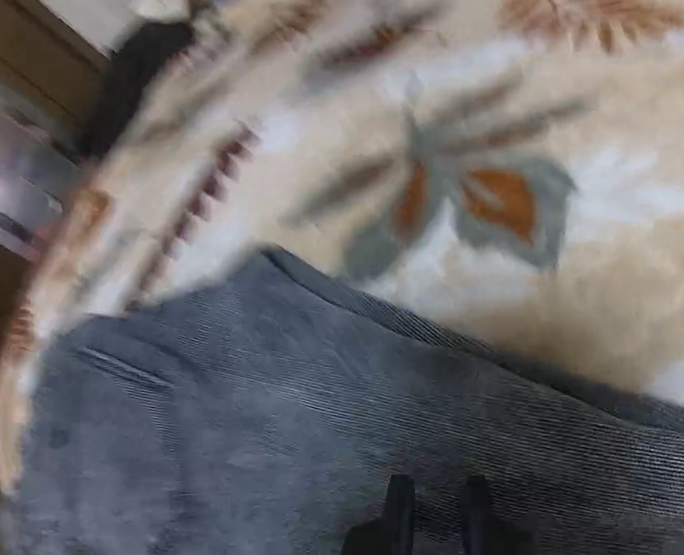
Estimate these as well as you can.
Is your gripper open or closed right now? My gripper is open, with a gap between its two dark fingers.
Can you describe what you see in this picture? A greyish-blue denim-like garment lies on a cream and tan fabric printed with leaf and butterfly-like shapes, with two dark gripper fingers at the bottom edge and a blurry background at the upper left.
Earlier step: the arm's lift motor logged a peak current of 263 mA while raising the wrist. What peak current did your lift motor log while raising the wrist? The lift motor logged a peak current of 263 mA.
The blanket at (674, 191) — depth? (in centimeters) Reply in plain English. I'd say 13.5 cm.
